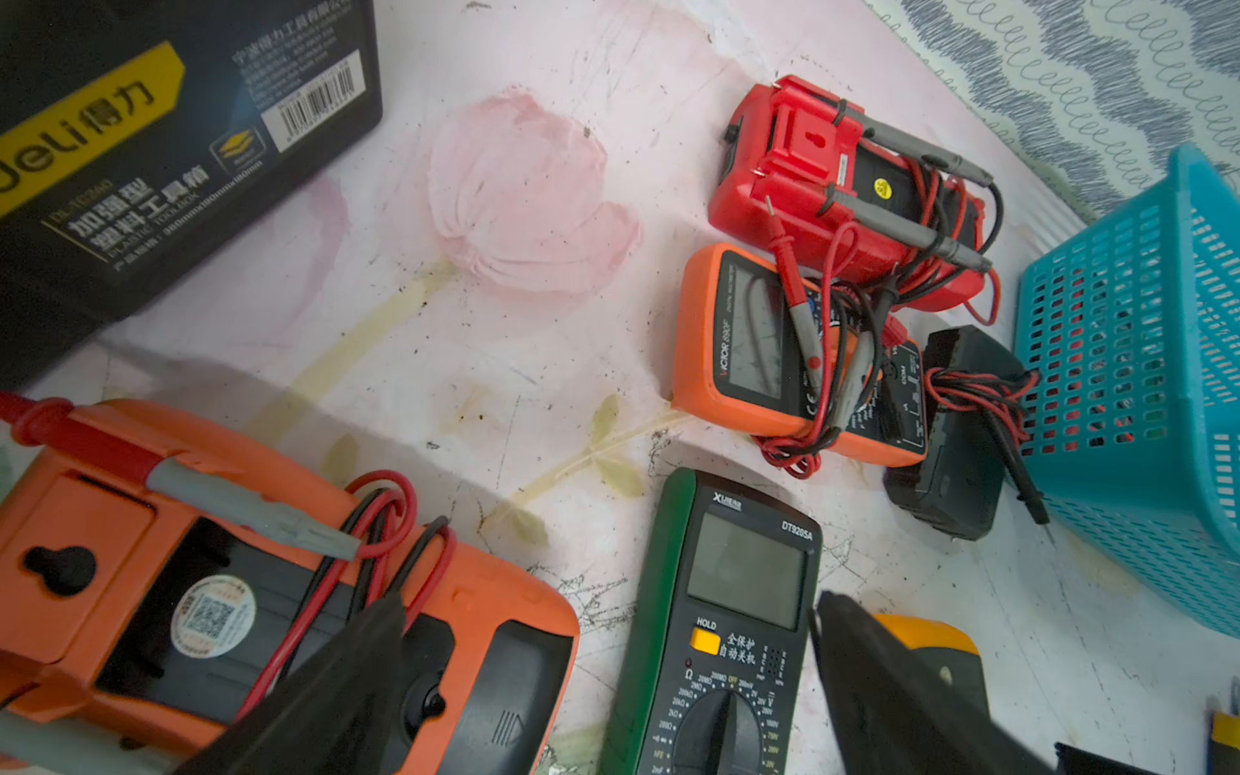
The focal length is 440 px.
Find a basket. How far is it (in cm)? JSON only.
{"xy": [1095, 464], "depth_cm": 27.0}
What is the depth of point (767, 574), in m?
0.21
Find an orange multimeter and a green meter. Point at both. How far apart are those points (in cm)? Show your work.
Orange multimeter: pixel (738, 372), depth ≈ 20.0 cm
Green meter: pixel (730, 574), depth ≈ 20.2 cm
Gap across the image ≈ 8.8 cm
Depth gap = 20.2 − 20.0 = 0.2 cm
Total distance = √(gap across the image² + depth gap²) = √(8.8² + 0.2²) = 8.8 cm
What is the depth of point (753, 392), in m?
0.20
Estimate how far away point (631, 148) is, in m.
0.26
